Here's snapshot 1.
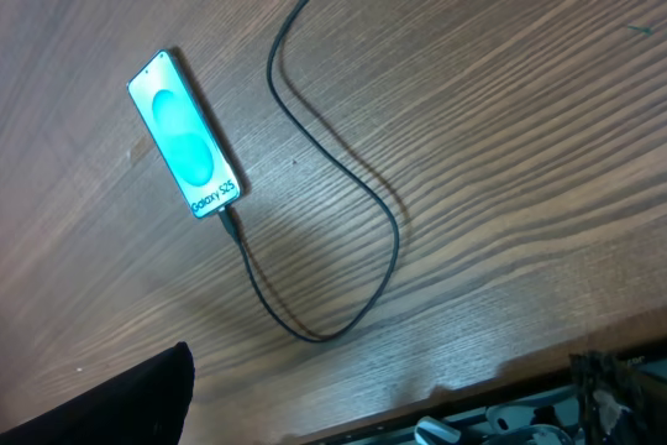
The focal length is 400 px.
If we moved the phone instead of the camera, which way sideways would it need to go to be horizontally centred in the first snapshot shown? right
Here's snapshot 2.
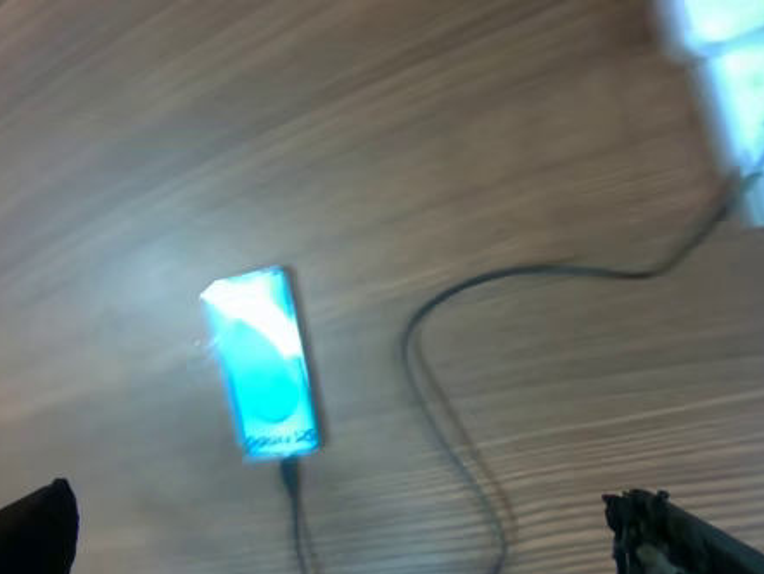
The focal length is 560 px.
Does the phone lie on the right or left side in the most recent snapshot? left
